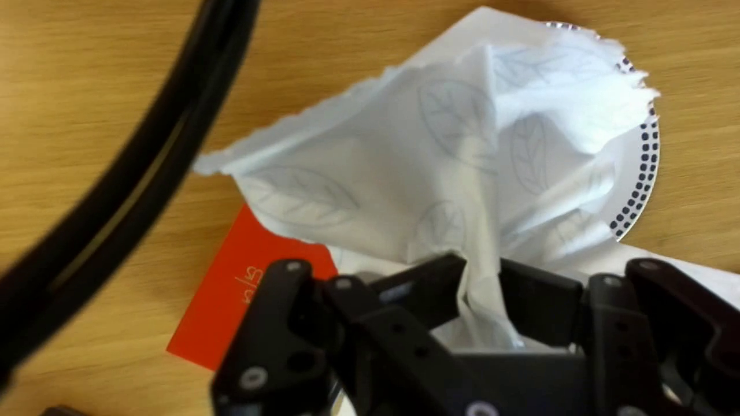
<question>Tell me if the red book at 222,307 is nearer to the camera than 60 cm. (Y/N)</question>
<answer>Y</answer>
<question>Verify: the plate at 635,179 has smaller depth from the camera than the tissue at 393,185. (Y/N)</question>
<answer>N</answer>
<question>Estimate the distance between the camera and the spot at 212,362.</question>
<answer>~37.1 cm</answer>
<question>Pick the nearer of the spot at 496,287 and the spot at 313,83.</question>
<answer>the spot at 496,287</answer>
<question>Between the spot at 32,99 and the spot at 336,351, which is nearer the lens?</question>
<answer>the spot at 336,351</answer>
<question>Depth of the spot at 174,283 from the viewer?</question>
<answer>~40.6 cm</answer>
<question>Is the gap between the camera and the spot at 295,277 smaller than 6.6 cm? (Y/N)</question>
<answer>N</answer>
